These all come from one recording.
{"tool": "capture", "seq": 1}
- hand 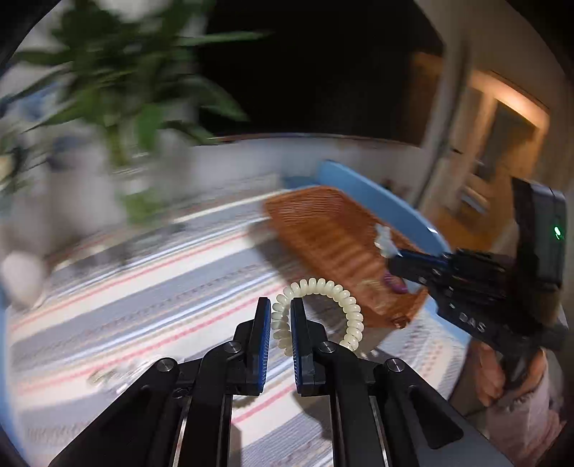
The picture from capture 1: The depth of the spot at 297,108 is 34 cm.
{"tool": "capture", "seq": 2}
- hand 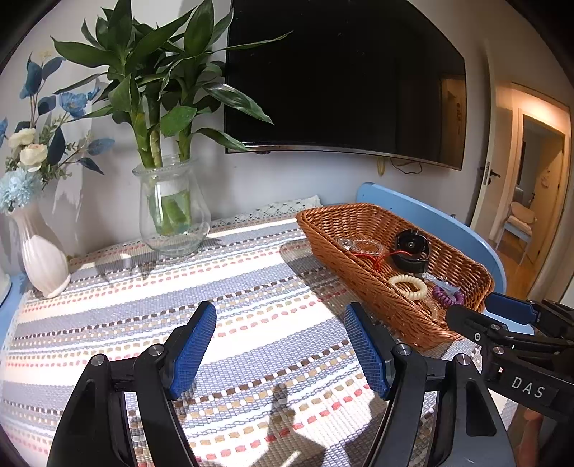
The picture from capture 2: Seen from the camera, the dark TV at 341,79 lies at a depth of 31 cm.
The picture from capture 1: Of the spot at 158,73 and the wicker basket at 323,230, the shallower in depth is the spot at 158,73.
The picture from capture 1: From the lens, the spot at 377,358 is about 25 cm away.
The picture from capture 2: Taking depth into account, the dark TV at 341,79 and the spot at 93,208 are 54 cm apart.
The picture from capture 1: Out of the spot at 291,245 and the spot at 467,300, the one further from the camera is the spot at 291,245.
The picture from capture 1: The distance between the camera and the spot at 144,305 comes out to 26 cm.
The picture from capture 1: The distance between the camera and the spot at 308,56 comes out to 27 cm.
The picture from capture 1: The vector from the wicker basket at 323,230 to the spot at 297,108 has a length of 23 cm.
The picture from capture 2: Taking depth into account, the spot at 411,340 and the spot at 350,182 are 47 cm apart.
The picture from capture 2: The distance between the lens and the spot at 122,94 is 13 cm.
